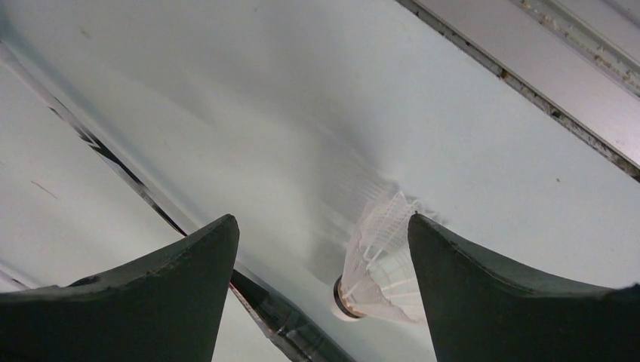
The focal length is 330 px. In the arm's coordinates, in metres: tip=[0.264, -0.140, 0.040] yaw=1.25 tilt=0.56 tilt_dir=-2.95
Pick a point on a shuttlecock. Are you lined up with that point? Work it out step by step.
Shuttlecock: pixel (375, 265)
Going straight down, the gripper lands at: (339, 191)
Error right in the image: about 0.022 m
Error up in the image: about -0.041 m
Image right, in the arm's axes = (cos(yaw), sin(yaw)) = (cos(1.25), sin(1.25)) = (0.315, 0.949)
Image up, in the arm's axes = (-sin(yaw), cos(yaw)) = (-0.949, 0.315)
Move = error right * image right + error up * image up = 0.022 * (0.315, 0.949) + (-0.041) * (-0.949, 0.315) = (0.046, 0.008) m
New position = tip + move = (0.264, -0.140) + (0.046, 0.008) = (0.310, -0.132) m
Length of the move = sqrt(0.046^2 + 0.008^2) = 0.047 m
Lined up (within 0.02 m)? 0.047 >= 0.02, so no
